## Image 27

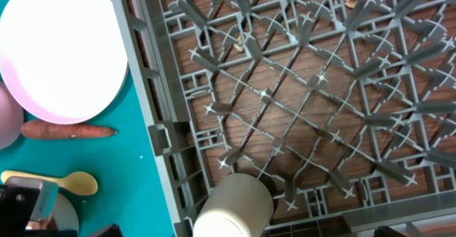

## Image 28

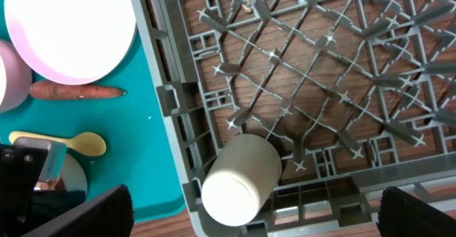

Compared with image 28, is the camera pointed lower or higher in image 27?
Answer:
higher
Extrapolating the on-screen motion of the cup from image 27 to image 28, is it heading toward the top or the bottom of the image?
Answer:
the top
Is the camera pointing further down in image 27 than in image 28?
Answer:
no
